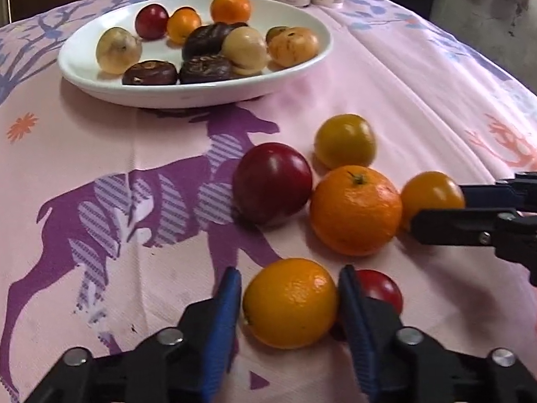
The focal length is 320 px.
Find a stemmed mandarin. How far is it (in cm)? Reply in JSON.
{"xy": [356, 208], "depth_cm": 13.7}
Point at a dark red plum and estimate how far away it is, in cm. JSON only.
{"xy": [272, 182], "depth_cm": 14.6}
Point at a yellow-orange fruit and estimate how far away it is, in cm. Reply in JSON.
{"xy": [346, 140], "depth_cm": 17.6}
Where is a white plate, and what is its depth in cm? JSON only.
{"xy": [199, 96], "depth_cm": 18.7}
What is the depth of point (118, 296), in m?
0.128
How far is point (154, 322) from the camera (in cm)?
12.4
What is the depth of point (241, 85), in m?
0.189
